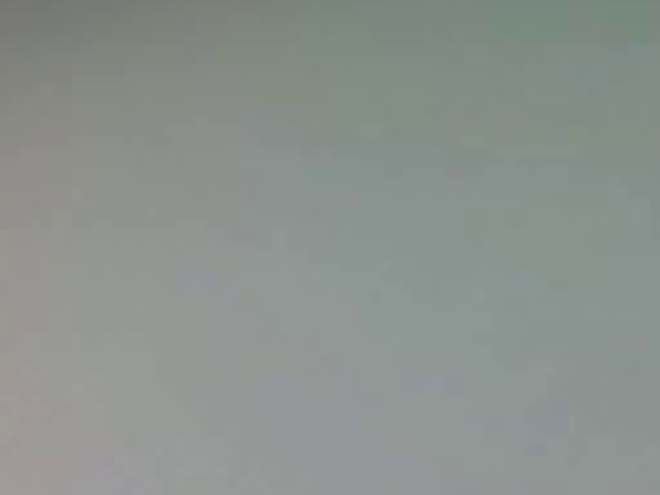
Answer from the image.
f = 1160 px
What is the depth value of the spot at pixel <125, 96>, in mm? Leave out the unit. 532
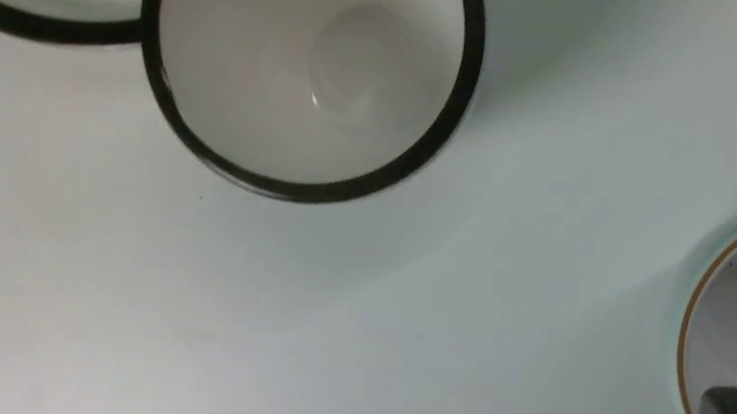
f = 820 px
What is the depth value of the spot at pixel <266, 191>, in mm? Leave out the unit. 182
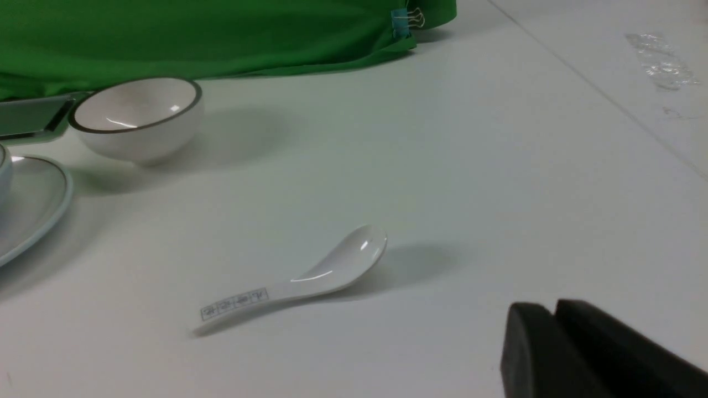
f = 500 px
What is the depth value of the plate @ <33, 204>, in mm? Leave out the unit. 409
